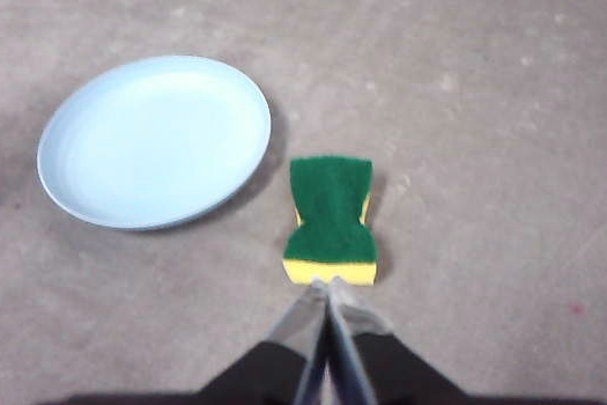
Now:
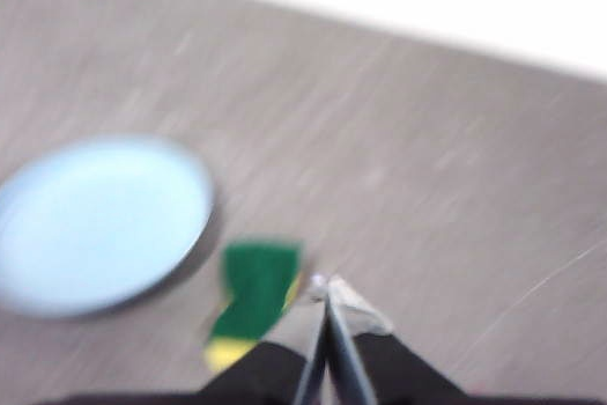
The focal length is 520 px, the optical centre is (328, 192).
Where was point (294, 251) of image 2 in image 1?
[365, 165]
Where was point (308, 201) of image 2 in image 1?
[376, 111]
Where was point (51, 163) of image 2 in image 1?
[108, 78]
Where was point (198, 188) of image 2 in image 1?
[260, 99]
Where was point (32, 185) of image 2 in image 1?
[92, 101]
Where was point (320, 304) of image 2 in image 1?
on the gripper
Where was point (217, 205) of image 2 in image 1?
[281, 117]
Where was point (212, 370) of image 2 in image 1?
[289, 285]
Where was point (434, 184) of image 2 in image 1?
[515, 87]
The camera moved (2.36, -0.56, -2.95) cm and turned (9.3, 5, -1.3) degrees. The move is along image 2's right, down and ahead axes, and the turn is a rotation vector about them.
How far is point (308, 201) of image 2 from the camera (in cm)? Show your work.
Match in image 1: (376, 111)
Lens distortion: small
With the camera's turn undone = (376, 111) rotated by (-9.3, -5, 1.3) degrees = (331, 197)
Disparity in x = 331 - 308 = 23 px
Pixels from centre = 331 - 328 = 3 px
Depth = (focal length * move right - pixels from centre * move ahead) / disparity = (520 * 2.36 - 3 * (-2.95)) / 23 = (1227.2 - (-8.85)) / 23 = 1236.05 / 23 = 53.7 cm
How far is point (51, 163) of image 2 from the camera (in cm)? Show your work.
Match in image 1: (108, 78)
Lens distortion: small
With the camera's turn undone = (108, 78) rotated by (-9.3, -5, 1.3) degrees = (60, 156)
Disparity in x = 60 - 51 = 9 px, too small to triangulate
Depth: about 51.8 cm
